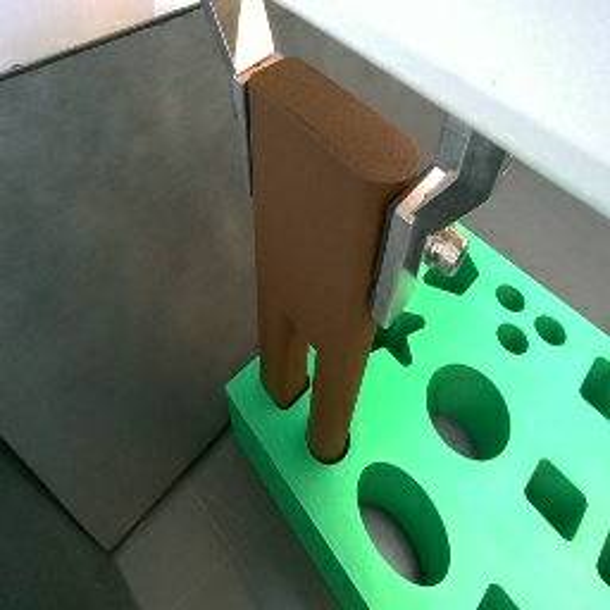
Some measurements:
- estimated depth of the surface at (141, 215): 24 centimetres
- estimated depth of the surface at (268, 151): 14 centimetres
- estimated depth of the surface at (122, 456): 24 centimetres
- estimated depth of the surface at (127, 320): 24 centimetres
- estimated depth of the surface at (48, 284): 21 centimetres
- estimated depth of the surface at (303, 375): 23 centimetres
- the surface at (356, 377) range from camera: 17 centimetres
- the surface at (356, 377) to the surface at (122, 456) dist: 16 centimetres
